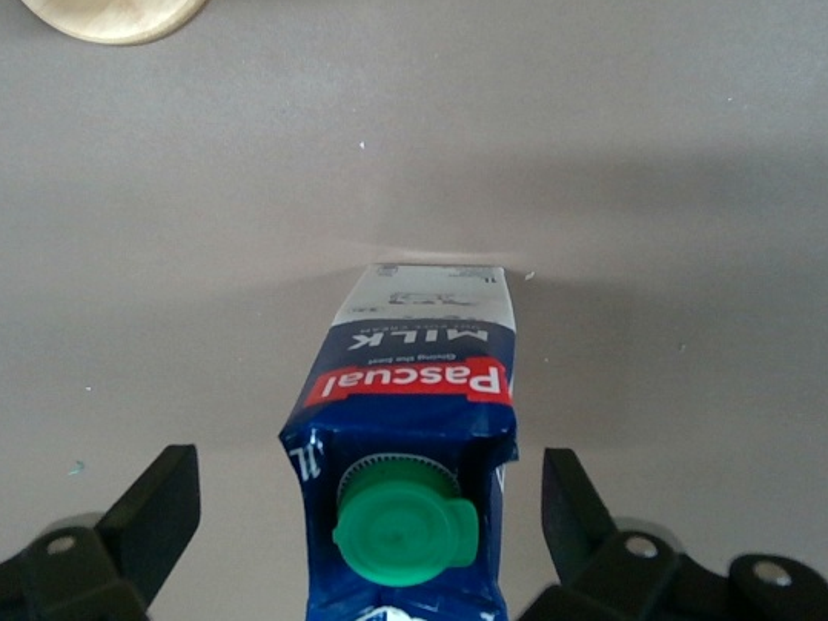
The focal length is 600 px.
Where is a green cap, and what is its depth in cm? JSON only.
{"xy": [404, 529], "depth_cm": 14.2}
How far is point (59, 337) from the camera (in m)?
0.358
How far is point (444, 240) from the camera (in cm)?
32.7
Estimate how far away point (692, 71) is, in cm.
29.9
